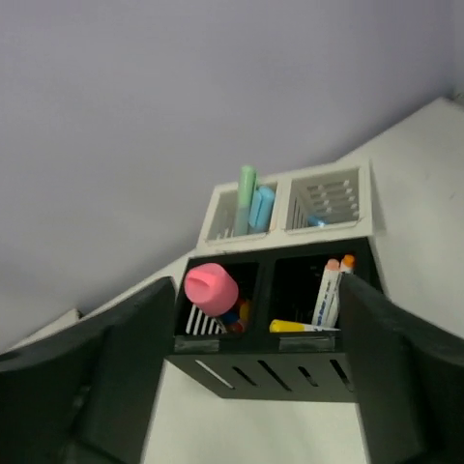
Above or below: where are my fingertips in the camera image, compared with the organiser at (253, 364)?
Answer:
above
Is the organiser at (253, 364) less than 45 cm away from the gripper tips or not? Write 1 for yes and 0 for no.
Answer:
1
